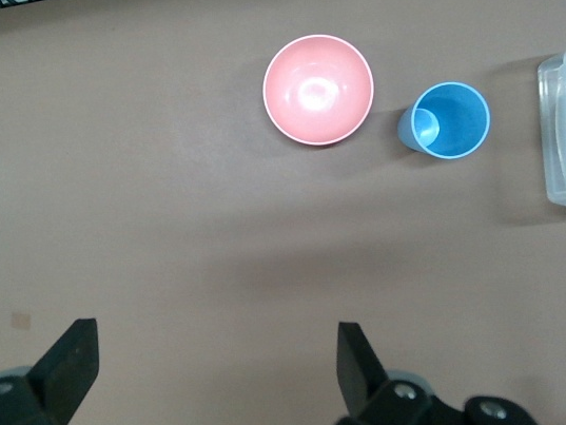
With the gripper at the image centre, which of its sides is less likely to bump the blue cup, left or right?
left
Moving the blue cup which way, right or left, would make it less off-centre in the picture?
left
